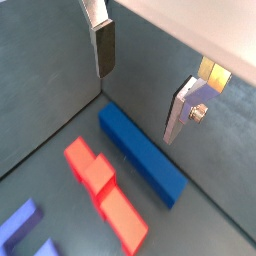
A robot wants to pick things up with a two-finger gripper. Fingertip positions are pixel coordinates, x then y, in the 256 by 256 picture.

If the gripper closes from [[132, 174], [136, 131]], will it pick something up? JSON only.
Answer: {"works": true}

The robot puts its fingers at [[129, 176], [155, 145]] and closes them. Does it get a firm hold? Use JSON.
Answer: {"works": true}

